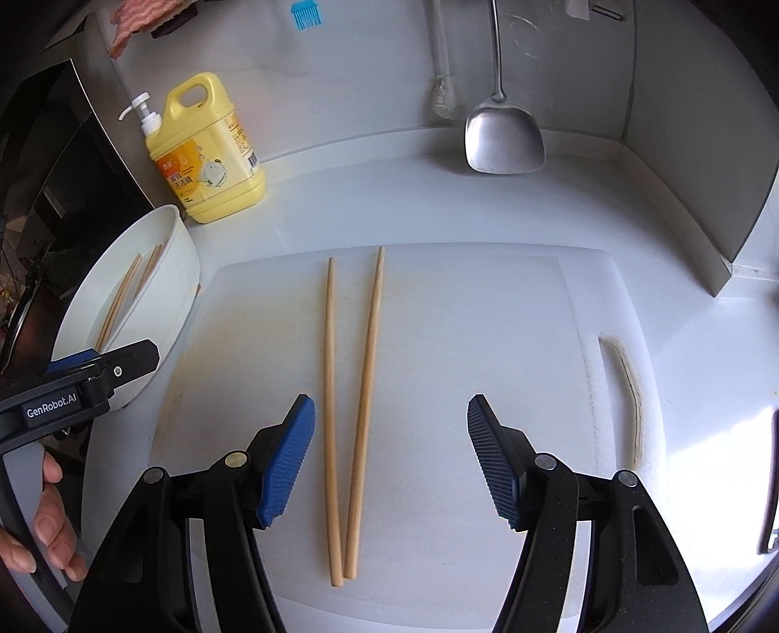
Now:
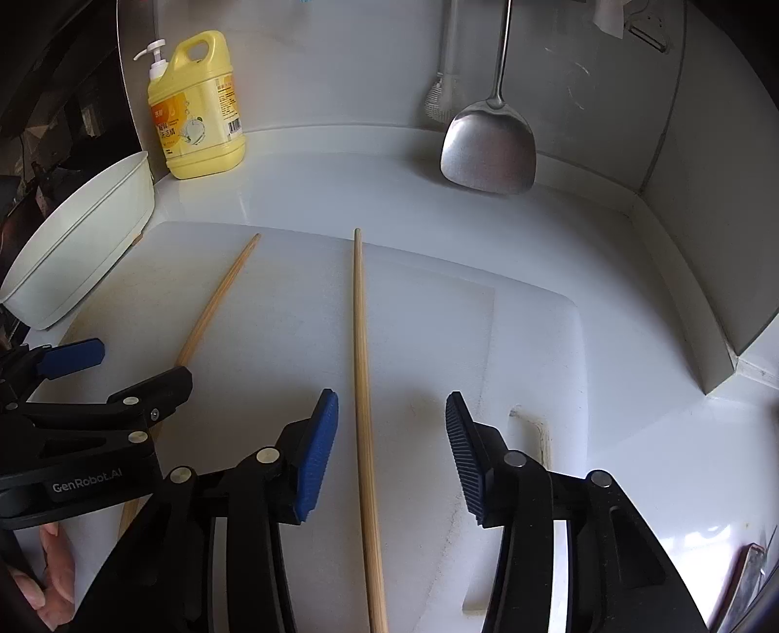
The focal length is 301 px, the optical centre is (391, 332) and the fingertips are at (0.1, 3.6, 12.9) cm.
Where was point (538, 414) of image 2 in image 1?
[613, 334]
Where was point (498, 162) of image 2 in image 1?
[513, 148]
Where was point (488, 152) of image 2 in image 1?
[502, 141]
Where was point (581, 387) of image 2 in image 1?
[631, 312]
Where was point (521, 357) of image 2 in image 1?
[591, 301]
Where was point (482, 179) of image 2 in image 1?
[503, 164]
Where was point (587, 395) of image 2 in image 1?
[637, 317]
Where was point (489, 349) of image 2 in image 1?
[570, 301]
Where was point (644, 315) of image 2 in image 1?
[654, 248]
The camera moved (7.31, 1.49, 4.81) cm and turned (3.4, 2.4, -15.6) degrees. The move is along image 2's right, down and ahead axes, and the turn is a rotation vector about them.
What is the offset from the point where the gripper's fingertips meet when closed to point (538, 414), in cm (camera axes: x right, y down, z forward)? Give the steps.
Same point in image 1: (613, 334)
Lens distortion: too large to triangulate
Depth by eye: about 12.9 cm
Right of the camera: about 7.1 cm
Down from the camera: about 4.0 cm
From the fingertips = (right, down, depth) - fingertips = (7.1, 4.0, 12.9) - (0.1, 3.6, 12.9) = (7.0, 0.4, 0.0) cm
Between the fingers? no
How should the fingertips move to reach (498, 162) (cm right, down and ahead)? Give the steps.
Same point in image 1: (513, 148)
Lens distortion: too large to triangulate
Depth by eye: about 24.3 cm
Right of the camera: about 10.3 cm
Down from the camera: about -16.3 cm
From the fingertips = (right, down, depth) - fingertips = (10.3, -16.3, 24.3) - (0.1, 3.6, 12.9) = (10.2, -19.9, 11.4) cm
Between the fingers? no
